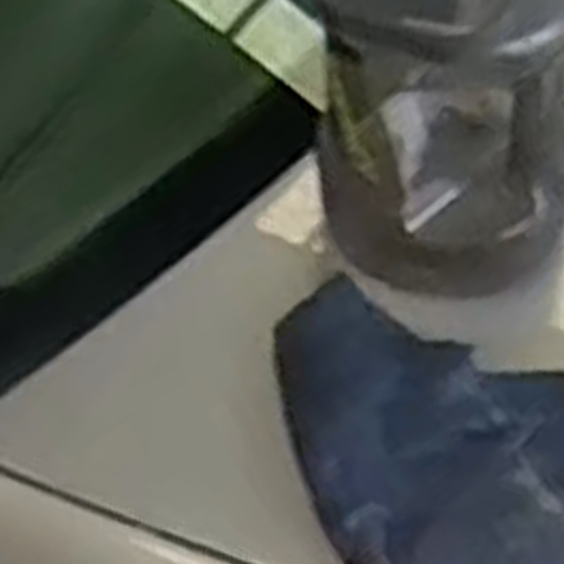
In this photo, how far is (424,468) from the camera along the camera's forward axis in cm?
72.5

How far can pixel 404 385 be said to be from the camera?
29.28 inches

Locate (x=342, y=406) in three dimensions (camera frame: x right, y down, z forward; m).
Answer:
(0.031, 0.063, 0.736)

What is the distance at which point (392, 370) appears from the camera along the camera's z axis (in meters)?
0.747

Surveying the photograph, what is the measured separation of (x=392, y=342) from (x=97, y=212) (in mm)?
210

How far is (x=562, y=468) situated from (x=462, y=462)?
1.96 inches

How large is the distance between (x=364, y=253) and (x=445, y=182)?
0.057 metres

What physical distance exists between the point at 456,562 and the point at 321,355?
127 millimetres

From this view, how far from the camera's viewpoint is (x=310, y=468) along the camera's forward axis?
2.403 ft

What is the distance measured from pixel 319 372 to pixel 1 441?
266 mm

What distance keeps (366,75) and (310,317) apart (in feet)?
0.431

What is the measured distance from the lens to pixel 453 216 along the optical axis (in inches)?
31.53

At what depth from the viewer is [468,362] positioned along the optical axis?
2.464 ft

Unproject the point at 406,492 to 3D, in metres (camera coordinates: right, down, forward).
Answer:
(0.062, 0.105, 0.719)

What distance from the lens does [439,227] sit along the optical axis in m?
0.811

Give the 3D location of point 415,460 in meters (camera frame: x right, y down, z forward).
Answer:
(0.067, 0.090, 0.727)

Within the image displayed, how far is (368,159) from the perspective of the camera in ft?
2.421

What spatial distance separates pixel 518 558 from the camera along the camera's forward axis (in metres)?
0.701
